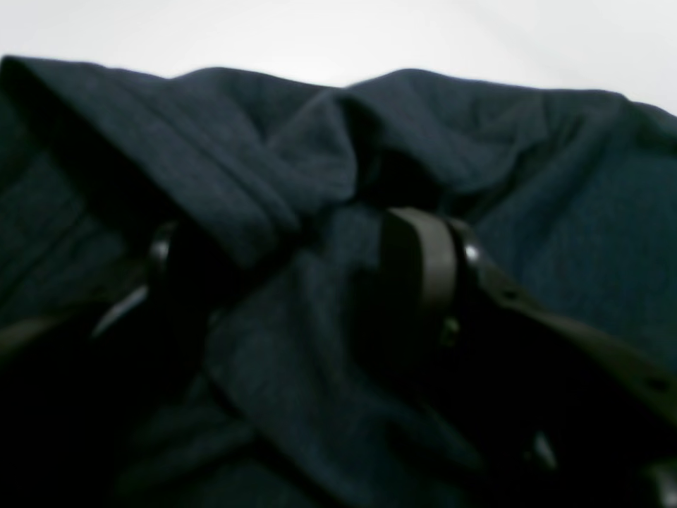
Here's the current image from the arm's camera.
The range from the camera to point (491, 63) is 19 cm.
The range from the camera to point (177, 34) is 14 cm.
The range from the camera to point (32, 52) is 12 cm.
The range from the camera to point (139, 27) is 14 cm.
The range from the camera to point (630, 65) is 22 cm.
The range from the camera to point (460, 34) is 19 cm.
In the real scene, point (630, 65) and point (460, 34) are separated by 11 cm, point to point.
